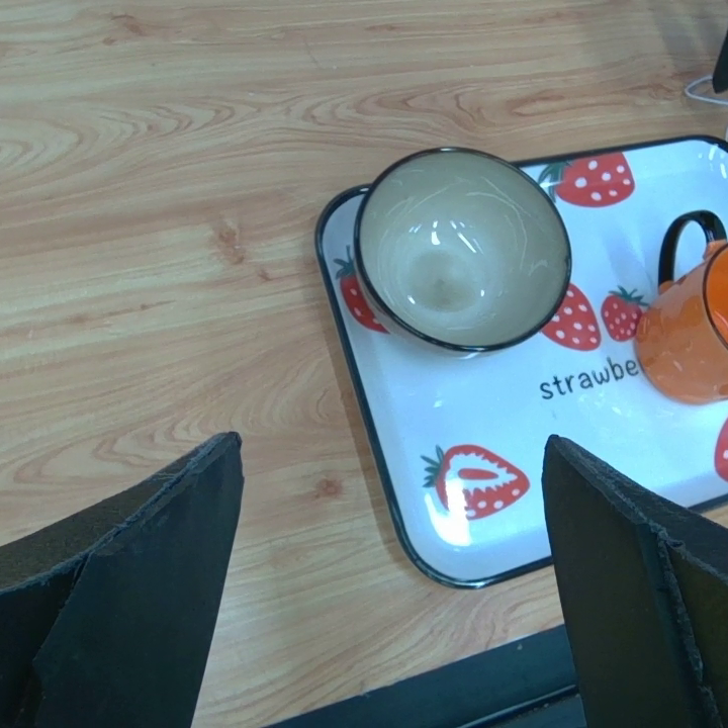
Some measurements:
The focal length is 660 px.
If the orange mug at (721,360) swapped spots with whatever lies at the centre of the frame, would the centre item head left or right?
Right.
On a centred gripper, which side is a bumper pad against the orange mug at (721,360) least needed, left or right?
Left.
